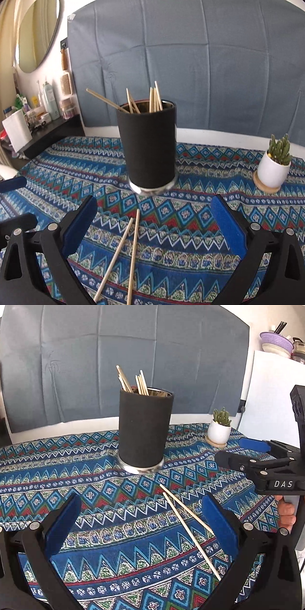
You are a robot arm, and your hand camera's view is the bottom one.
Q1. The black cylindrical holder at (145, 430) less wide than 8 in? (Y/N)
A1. Y.

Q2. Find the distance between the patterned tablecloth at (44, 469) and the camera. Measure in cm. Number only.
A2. 29.0

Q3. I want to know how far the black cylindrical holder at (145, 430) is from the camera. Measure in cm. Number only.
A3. 26.7

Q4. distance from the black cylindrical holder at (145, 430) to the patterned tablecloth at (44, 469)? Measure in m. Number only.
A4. 0.243

